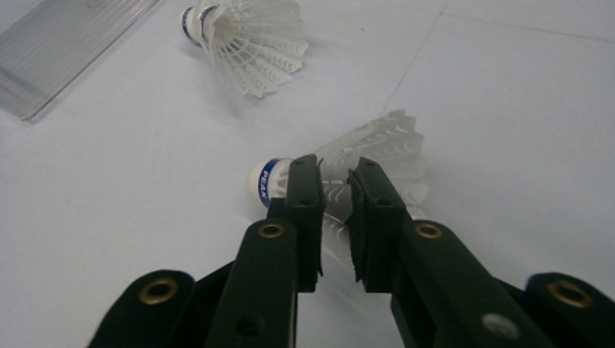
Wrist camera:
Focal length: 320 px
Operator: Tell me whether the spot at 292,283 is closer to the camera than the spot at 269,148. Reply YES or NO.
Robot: YES.
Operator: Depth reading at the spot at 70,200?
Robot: ~196 mm.
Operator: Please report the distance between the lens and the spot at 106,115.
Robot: ~228 mm.
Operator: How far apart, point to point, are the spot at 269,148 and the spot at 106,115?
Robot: ~135 mm.
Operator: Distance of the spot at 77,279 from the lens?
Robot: ~168 mm.
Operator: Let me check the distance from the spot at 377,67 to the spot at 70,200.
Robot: ~209 mm.
